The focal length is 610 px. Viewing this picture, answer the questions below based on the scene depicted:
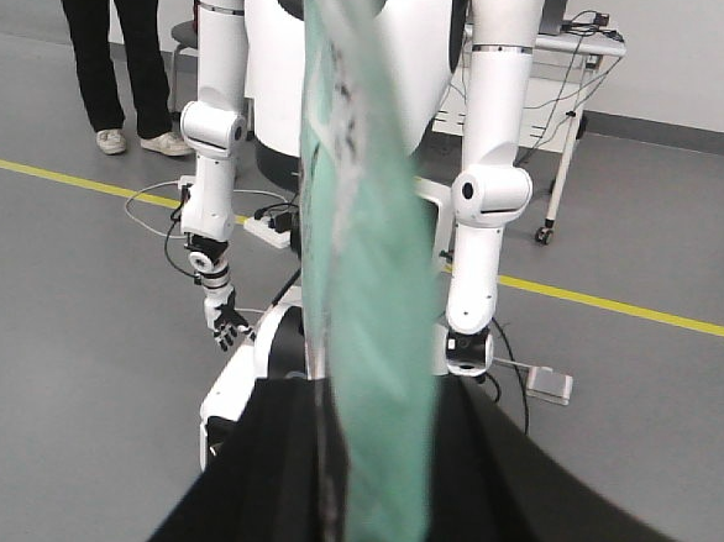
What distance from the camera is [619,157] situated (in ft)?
10.473

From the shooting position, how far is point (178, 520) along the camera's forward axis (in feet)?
0.258

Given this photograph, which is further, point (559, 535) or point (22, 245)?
point (22, 245)

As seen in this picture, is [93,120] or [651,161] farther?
[651,161]

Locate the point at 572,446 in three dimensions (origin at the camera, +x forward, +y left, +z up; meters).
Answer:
(1.555, -0.531, -0.443)

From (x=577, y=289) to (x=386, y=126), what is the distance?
7.198 ft

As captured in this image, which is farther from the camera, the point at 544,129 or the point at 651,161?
the point at 651,161

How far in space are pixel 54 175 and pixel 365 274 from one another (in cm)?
279.3

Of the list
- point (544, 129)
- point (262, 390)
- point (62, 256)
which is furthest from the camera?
point (544, 129)

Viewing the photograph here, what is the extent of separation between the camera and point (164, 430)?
1.500 metres

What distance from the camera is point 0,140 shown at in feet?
9.063

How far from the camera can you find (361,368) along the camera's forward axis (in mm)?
81

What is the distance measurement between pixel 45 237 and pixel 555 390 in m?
1.766

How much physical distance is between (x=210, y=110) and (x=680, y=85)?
296.2 centimetres

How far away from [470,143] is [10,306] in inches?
61.89

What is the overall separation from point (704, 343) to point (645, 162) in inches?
59.96

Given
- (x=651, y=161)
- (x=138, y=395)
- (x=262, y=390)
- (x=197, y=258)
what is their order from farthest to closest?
1. (x=651, y=161)
2. (x=138, y=395)
3. (x=197, y=258)
4. (x=262, y=390)

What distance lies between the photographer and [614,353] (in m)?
1.867

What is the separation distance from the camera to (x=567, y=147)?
2.257 meters

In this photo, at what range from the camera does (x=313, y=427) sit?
0.324 feet

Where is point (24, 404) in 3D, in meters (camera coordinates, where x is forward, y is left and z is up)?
(1.534, 0.840, -0.332)

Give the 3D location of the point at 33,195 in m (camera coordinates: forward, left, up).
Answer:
(2.387, 1.278, 0.295)

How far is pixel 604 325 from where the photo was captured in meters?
1.979
